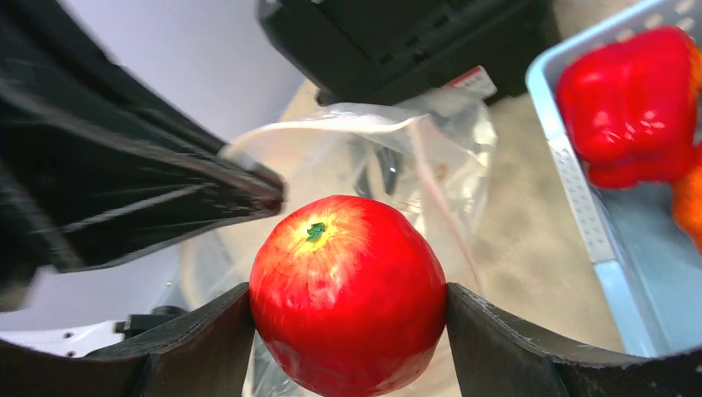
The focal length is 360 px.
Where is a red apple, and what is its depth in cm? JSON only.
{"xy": [349, 280], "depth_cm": 11.4}
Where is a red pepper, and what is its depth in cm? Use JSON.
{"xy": [627, 87], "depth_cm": 19.1}
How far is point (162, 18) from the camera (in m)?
0.477
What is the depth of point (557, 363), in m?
0.065
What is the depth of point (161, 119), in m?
0.127
